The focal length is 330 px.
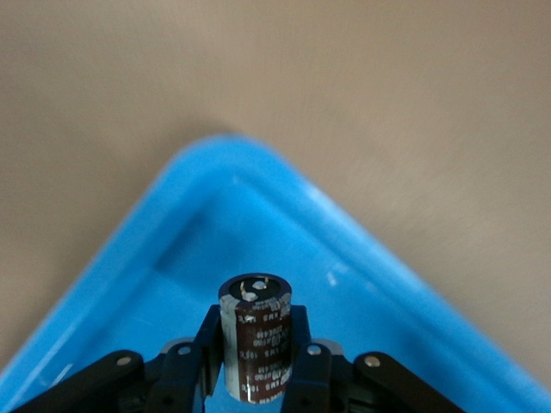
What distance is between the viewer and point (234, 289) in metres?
0.138

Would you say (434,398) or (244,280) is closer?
(434,398)

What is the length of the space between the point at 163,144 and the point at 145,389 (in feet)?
0.398

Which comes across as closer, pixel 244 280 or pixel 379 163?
pixel 244 280

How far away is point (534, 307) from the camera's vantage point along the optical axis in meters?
0.222

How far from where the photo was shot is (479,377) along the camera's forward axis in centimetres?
22.8

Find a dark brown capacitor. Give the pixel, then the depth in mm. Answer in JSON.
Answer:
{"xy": [256, 344], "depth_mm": 127}

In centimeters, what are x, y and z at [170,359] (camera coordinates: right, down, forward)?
(-3.6, 5.1, 11.3)

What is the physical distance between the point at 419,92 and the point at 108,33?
165mm

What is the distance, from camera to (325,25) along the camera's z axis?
17.1 cm

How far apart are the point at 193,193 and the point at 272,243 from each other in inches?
2.30

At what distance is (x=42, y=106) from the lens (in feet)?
0.566

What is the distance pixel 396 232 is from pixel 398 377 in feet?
0.370

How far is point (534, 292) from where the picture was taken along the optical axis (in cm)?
21.9

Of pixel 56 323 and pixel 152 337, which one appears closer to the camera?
pixel 56 323

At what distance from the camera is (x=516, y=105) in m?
0.187

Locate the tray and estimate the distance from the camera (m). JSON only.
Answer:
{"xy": [257, 224], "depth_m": 0.193}

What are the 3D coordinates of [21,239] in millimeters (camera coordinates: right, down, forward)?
(-147, 17, 189)

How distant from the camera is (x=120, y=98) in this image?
17.4cm
